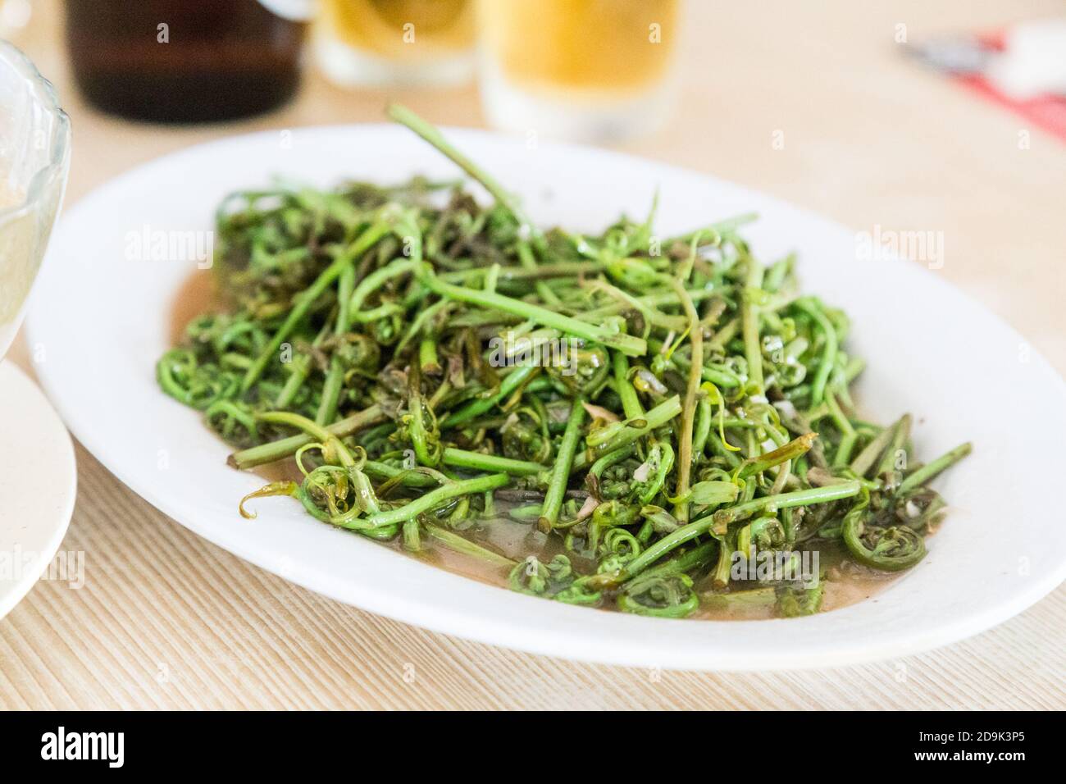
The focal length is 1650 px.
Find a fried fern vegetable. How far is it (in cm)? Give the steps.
Position in the image: (547, 394)
Edge pixels: (195, 318), (944, 510)
Apparent size = sqrt((944 - 195)^2 + (510 - 318)^2) = 773 px
Real size ≈ 19.5 cm
Depth = focal length * real size / apparent size = 1650 * 19.5 / 773 = 41.6 cm
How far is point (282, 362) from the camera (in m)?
0.45
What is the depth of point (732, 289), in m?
0.45
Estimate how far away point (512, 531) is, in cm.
39.5
